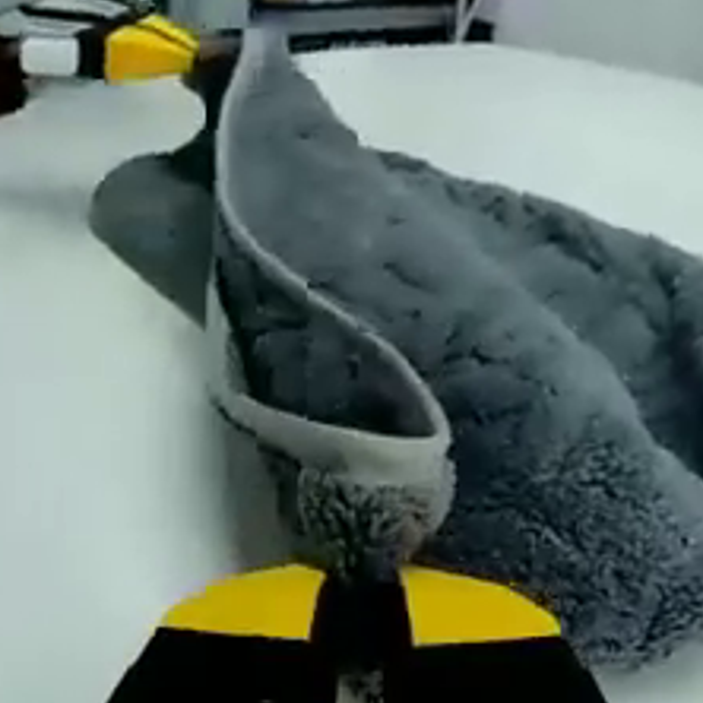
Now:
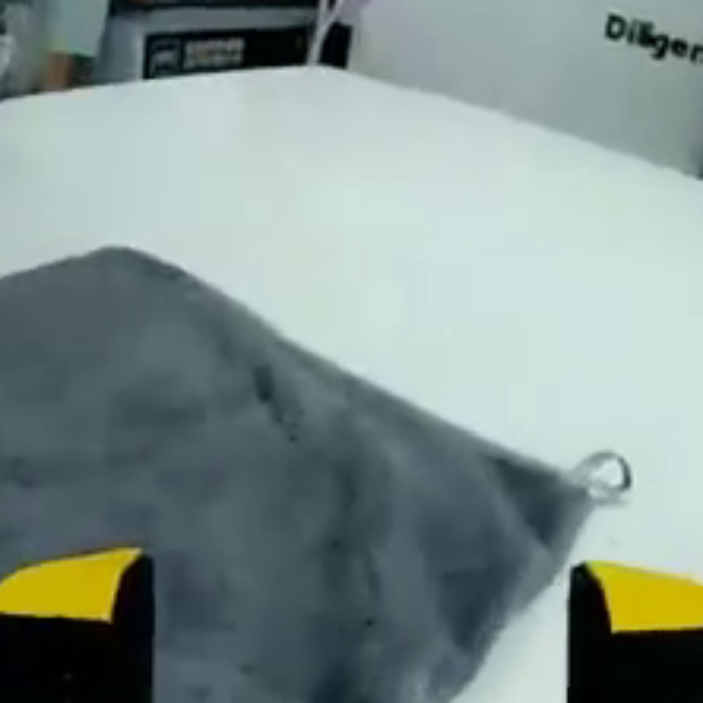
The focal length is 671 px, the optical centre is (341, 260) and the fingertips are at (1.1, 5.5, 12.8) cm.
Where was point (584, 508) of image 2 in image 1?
out of view
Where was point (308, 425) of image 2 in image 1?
[612, 255]
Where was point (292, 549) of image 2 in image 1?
[632, 339]
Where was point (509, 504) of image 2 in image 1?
out of view
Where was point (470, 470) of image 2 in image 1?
out of view
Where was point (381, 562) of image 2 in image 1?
out of view
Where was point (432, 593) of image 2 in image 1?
out of view
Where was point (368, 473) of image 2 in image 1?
[686, 273]
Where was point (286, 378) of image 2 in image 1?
[570, 219]
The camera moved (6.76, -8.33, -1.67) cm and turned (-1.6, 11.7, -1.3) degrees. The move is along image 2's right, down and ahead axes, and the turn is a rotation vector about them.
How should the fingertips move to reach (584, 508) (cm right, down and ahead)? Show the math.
Match in image 1: out of view, so can't triangulate
Depth by eye ≈ 28.5 cm
Right of the camera ≈ 11.4 cm
Down from the camera ≈ 11.6 cm
From the fingertips = (right, down, depth) - fingertips = (11.4, 11.6, 28.5) - (1.1, 5.5, 12.8) = (10.3, 6.1, 15.7) cm
Would the fingertips close on that exact spot? no
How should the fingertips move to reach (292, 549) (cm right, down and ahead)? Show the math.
Match in image 1: (632, 339)
Lens distortion: large, but it mostly cancels out here
Corrected for the turn = (632, 339) rotated by (1.6, -11.7, 1.3) degrees = (478, 320)
Disparity in y = 320 - 549 = -229 px
Pixels from centre = 320 - 260 = 60 px
Depth = (focal length × move down - pixels from centre × move ahead) / disparity = (671 × (-8.33) - 60 × (-1.67)) / (-229) = (-5589.43 - (-100.2)) / (-229) = -5489.23 / (-229) = 24.0 cm
Right of the camera ≈ -1.9 cm
Down from the camera ≈ 11.1 cm
From the fingertips = (right, down, depth) - fingertips = (-1.9, 11.1, 24.0) - (1.1, 5.5, 12.8) = (-3.0, 5.6, 11.2) cm
Would the fingertips close on that exact spot? no
